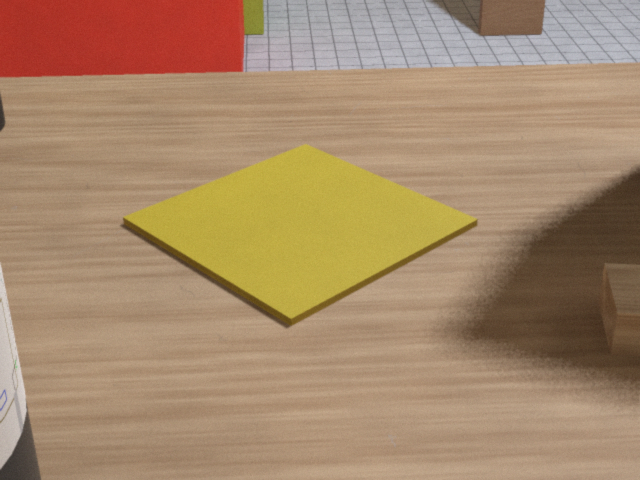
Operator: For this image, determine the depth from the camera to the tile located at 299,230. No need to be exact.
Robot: 401 mm, roughly.
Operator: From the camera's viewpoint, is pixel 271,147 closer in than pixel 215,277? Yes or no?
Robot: no
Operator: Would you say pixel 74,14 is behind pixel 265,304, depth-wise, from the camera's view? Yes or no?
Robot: yes
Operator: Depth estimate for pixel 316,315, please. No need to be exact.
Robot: Maybe 355 mm.
